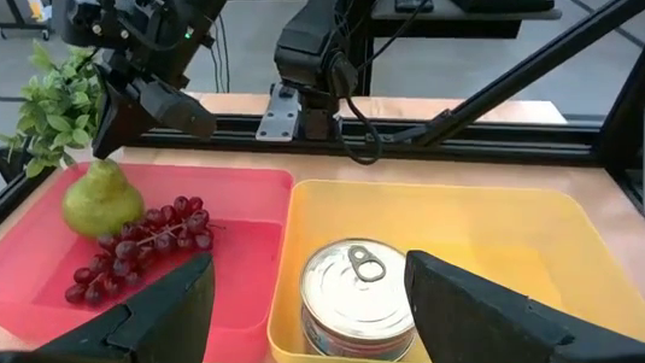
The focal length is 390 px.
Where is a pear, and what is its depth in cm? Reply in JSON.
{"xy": [100, 200], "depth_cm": 38.3}
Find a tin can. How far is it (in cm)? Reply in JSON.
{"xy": [356, 309], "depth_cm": 25.7}
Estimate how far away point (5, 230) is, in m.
0.454
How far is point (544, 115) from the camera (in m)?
0.588
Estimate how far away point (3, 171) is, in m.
0.543
